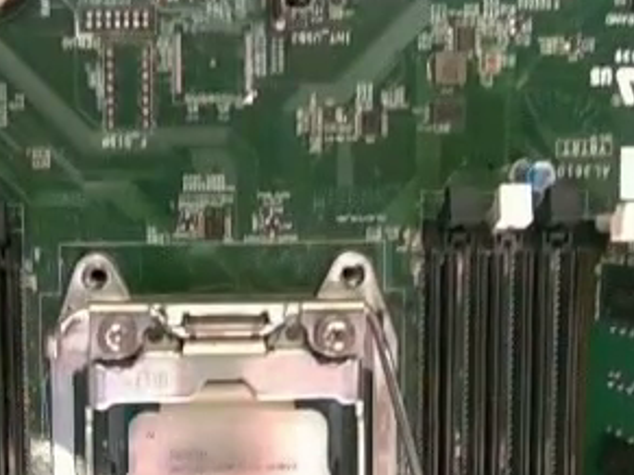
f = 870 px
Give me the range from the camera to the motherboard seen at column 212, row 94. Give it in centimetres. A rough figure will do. approx. 19 cm
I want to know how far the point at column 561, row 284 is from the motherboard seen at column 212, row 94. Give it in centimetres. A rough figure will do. approx. 9 cm
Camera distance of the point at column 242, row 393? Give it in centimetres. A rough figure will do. approx. 18 cm
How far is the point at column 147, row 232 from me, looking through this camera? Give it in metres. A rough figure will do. approx. 0.18 m
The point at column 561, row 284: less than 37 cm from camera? yep
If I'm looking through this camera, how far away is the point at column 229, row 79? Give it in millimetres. approx. 187 mm
